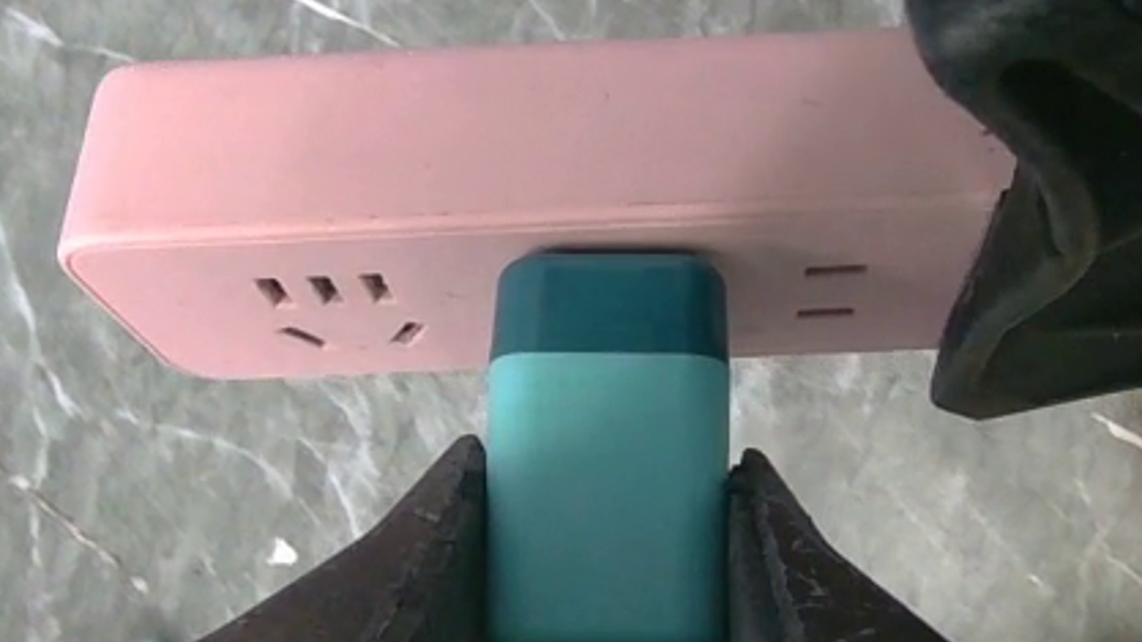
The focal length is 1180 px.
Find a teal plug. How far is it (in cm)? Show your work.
Position in the image: (613, 329)
Edges: (487, 468), (728, 468)
Apparent span = 728 − 487 = 241 px
Real span ≈ 2.5 cm
Distance = focal length × real span / apparent span = 1180 × 2.5 / 241 = 12.2 cm
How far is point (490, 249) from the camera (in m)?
0.129
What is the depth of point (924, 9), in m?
0.071
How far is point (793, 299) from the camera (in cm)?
14.4
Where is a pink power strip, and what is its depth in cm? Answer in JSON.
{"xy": [315, 198], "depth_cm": 12.6}
